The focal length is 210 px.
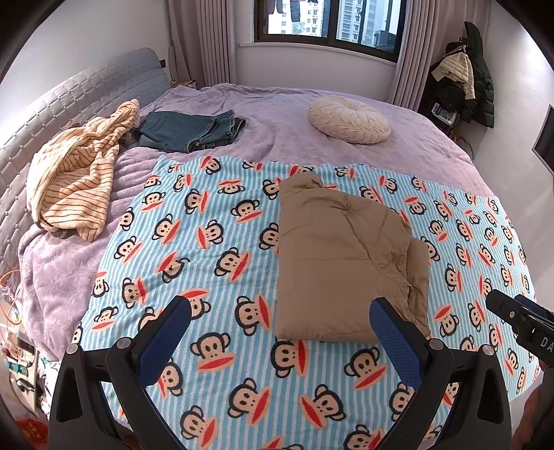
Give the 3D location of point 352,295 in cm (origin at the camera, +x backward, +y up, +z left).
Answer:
(-30.8, -9.2, -11.4)

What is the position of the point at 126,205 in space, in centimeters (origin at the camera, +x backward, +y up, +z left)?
(-51.4, 9.0, 45.3)

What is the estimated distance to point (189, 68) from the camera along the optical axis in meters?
1.334

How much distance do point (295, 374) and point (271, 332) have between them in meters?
0.091

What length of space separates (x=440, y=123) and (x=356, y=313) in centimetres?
201.2

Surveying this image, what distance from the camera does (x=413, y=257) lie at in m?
0.369

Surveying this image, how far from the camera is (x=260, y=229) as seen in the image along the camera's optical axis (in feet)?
1.655

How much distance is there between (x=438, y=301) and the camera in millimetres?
380

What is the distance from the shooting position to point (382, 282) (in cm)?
31.6

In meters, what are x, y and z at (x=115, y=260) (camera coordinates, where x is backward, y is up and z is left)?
(-0.405, -0.060, 0.396)

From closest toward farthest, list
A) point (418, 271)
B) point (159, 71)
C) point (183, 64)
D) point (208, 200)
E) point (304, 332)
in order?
1. point (304, 332)
2. point (418, 271)
3. point (208, 200)
4. point (159, 71)
5. point (183, 64)

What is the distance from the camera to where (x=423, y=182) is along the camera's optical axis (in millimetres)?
625

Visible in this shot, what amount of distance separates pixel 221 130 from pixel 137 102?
0.455m

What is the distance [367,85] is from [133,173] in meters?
1.861

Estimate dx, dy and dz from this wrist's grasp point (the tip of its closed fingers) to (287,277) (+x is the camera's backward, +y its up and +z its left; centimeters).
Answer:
(-22.2, -3.4, -1.4)

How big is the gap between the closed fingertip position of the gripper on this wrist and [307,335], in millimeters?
207

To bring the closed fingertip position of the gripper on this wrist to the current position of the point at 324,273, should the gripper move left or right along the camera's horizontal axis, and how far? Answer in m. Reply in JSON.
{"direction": "right", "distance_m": 0.073}

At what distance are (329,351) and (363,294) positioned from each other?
4.98 inches

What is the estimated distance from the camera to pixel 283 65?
136.9 cm

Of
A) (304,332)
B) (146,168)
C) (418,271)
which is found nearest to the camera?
(304,332)

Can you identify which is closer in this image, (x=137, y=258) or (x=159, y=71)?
(x=137, y=258)

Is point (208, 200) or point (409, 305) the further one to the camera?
point (208, 200)

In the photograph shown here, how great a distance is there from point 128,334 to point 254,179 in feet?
1.697

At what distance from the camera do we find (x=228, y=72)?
1.355 metres

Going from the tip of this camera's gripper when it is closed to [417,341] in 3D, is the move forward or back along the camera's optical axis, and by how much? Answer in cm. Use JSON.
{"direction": "back", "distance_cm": 6.5}

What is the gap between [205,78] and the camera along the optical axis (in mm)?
1375

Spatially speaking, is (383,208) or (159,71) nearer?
(383,208)
